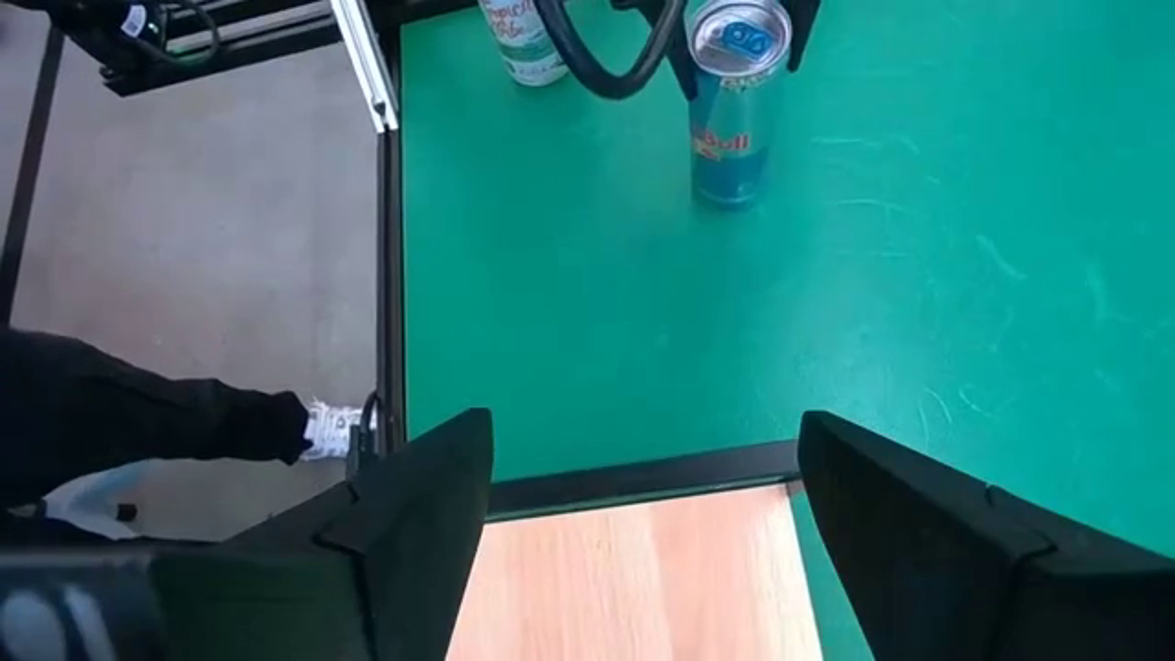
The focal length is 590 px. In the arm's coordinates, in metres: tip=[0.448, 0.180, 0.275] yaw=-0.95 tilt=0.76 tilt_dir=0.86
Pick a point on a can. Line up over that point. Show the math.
Can: pixel (740, 30)
Going straight down, the gripper lands at: (685, 489)
Gap right in the picture: about 0.037 m
Gap up in the picture: about 0.233 m
Picture right, in the arm's axes = (cos(yaw), sin(yaw)) = (cos(-0.95), sin(-0.95)) = (0.582, -0.813)
Picture up, in the arm's axes = (-sin(yaw), cos(yaw)) = (0.813, 0.582)
Move = gap right * picture right + gap up * picture up = 0.037 * (0.582, -0.813) + 0.233 * (0.813, 0.582) = (0.211, 0.106) m
Target = tip + move = (0.448, 0.180) + (0.211, 0.106) = (0.659, 0.286) m
Length of the move = sqrt(0.211^2 + 0.106^2) = 0.236 m
Lined up already (within 0.02 m)? 0.236 >= 0.02, so no
